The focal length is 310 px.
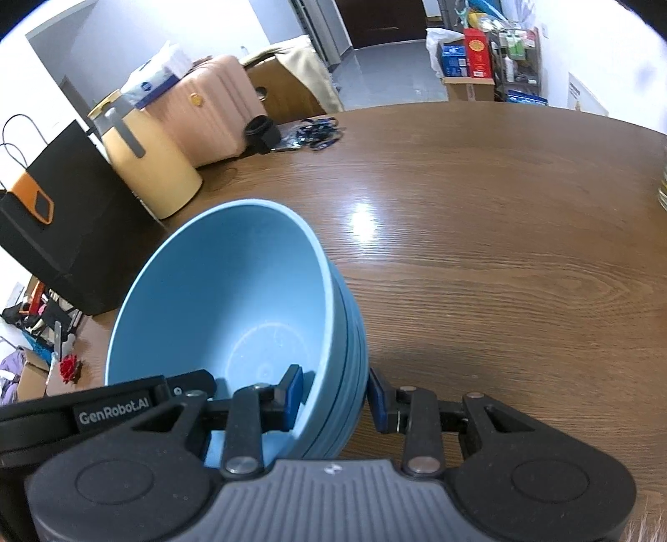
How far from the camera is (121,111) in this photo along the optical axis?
40.2 cm

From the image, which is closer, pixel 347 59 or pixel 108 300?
pixel 108 300

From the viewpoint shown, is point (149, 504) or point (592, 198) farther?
point (592, 198)

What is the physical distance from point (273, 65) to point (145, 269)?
0.771m

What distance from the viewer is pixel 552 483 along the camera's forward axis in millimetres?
42

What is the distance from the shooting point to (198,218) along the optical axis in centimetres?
14.5

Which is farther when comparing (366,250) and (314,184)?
(314,184)

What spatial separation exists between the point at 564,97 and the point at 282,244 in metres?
1.652

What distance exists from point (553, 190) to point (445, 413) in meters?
0.389

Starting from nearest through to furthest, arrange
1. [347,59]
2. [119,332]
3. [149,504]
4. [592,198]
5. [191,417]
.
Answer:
[149,504]
[191,417]
[119,332]
[592,198]
[347,59]

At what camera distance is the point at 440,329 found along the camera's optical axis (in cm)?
28.2

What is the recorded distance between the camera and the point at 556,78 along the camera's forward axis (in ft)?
3.091

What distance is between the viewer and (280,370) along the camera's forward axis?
158 millimetres

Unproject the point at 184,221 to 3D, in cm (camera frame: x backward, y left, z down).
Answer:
(-55.6, 30.1, -15.9)

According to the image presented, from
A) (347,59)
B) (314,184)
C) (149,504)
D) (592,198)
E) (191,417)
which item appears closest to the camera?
(149,504)

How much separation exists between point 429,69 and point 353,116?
2840 mm

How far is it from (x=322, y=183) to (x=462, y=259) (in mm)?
257

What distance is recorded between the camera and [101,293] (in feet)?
1.520

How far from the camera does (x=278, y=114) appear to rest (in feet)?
2.473

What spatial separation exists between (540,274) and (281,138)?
0.559m

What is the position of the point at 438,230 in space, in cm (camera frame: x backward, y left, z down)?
(-34.2, -12.0, -8.3)

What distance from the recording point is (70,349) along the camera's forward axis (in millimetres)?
499

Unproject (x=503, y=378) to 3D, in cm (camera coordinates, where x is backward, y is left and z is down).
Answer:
(-23.7, -14.7, 6.8)
